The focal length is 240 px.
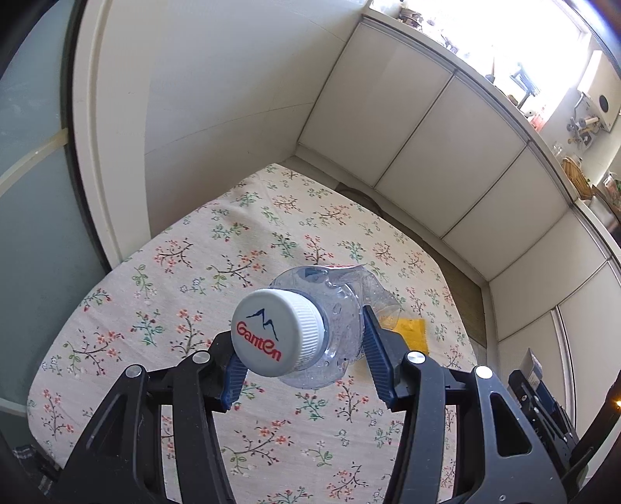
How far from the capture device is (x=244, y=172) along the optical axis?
73.0cm

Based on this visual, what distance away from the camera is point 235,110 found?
458mm

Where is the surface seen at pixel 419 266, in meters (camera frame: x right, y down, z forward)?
(0.230, 0.026, 0.467)

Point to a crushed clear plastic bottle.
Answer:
(333, 310)

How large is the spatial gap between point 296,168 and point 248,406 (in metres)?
0.972

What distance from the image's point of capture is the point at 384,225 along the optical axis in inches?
19.12

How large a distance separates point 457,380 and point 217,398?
0.271 ft

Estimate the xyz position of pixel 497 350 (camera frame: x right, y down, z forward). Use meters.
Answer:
(0.803, 0.415, 0.725)

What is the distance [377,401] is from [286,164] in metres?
0.958

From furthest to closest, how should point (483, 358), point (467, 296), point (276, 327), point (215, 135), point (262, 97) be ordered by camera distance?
1. point (467, 296)
2. point (483, 358)
3. point (262, 97)
4. point (215, 135)
5. point (276, 327)

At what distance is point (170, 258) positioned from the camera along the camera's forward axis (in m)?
0.267

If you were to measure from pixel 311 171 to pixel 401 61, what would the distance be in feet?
2.059

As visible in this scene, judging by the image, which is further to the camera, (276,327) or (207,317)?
(207,317)

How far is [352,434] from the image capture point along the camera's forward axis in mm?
222

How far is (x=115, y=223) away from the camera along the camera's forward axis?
0.650 ft

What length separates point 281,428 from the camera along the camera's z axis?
0.203 metres

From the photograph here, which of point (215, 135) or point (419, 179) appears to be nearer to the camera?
point (215, 135)

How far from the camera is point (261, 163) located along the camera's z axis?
805mm
